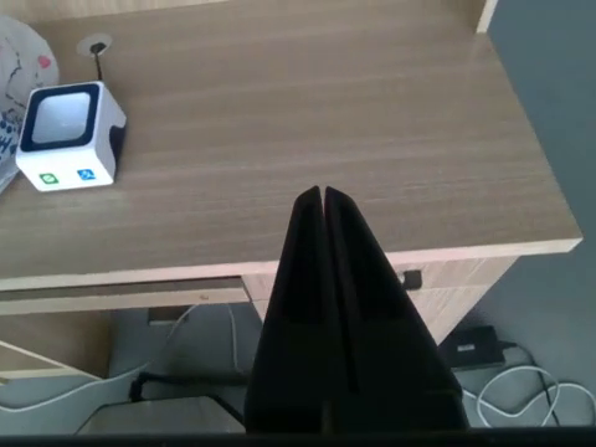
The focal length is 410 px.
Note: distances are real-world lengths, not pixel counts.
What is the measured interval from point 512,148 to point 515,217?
0.095 m

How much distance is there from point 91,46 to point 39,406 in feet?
3.042

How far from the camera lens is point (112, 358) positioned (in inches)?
42.41

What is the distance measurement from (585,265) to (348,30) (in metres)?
1.004

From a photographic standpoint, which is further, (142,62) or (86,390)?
(86,390)

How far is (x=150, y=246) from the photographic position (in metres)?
0.436

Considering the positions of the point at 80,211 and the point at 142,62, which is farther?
the point at 142,62

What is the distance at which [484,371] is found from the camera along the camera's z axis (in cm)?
104.8

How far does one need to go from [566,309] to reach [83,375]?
1304mm

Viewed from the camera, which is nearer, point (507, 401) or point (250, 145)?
point (250, 145)

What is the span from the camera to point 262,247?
0.428 metres

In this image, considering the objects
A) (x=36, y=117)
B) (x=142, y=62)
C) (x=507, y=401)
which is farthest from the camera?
(x=507, y=401)

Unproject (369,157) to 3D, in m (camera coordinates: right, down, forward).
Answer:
(0.083, -0.078, 0.480)

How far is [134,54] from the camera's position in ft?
2.000

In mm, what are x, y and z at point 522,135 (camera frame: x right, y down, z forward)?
(265, -104, 486)

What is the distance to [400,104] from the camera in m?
0.520

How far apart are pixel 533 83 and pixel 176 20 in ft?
4.496

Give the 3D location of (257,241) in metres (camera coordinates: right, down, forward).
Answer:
(-0.043, 0.020, 0.432)

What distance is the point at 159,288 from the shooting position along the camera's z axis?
0.502 meters

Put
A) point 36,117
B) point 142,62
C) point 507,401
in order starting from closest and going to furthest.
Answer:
1. point 36,117
2. point 142,62
3. point 507,401

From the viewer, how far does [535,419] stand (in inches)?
39.20

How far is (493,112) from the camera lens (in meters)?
0.506

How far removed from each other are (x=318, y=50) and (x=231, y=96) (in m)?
0.147
